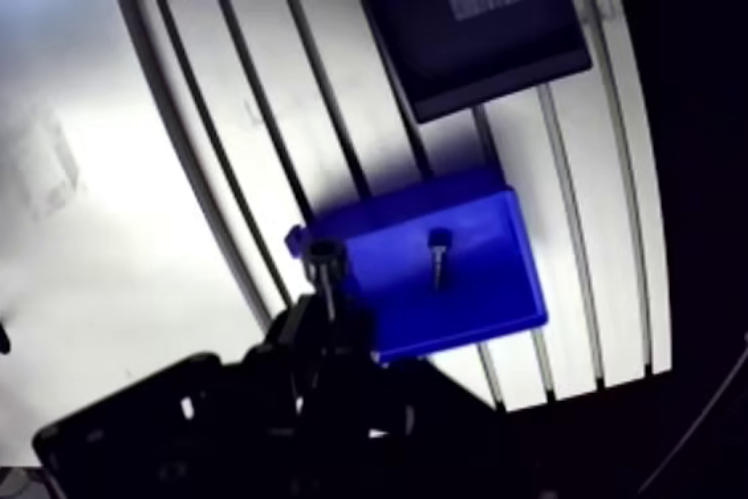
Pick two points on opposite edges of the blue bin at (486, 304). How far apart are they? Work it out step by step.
Physical span ≈ 11.6 cm
Edge pixels: (394, 193), (437, 351)
Span in pixels = √((437 − 394)² + (351 − 193)²) = 164 px
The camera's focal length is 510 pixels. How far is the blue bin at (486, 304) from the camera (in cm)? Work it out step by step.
Distance from the camera = focal length × physical span ÷ span in pixels = 510 × 11.6 ÷ 164 = 36.1 cm
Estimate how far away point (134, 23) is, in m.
0.321
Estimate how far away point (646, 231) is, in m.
0.386
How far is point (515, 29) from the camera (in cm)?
31.7
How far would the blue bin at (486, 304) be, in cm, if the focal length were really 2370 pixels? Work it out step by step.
Distance from the camera = focal length × physical span ÷ span in pixels = 2370 × 11.6 ÷ 164 = 167.6 cm
